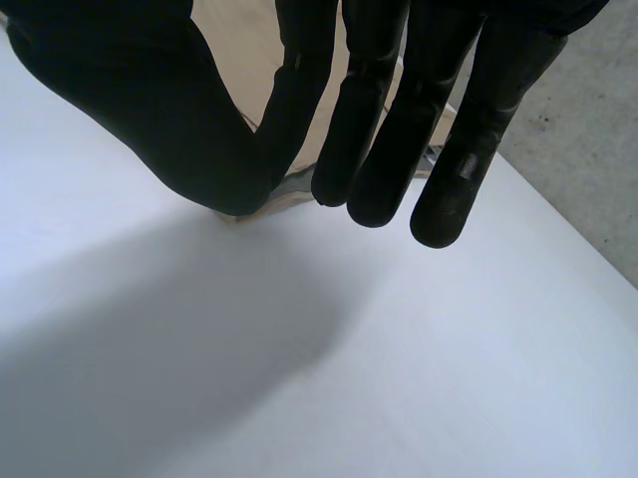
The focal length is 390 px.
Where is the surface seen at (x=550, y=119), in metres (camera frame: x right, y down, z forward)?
(0.341, -0.169, 0.564)

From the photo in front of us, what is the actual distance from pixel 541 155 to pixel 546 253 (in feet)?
0.60

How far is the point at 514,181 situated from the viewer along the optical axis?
0.57 metres

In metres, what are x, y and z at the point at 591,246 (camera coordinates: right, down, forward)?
(0.400, 0.016, 0.563)

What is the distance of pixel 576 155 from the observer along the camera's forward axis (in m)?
0.56

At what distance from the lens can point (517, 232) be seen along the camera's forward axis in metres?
0.48

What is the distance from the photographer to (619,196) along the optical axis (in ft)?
1.78

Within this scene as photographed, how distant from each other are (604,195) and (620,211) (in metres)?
0.03

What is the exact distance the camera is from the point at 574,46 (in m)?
0.53

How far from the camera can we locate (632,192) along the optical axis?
1.748 ft

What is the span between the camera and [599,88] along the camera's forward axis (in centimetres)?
52.2

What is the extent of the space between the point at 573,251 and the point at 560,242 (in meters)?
0.02

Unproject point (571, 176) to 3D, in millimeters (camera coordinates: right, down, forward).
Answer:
(374, -86, 569)

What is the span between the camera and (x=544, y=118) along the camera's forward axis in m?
0.57

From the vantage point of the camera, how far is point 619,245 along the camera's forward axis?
1.830ft
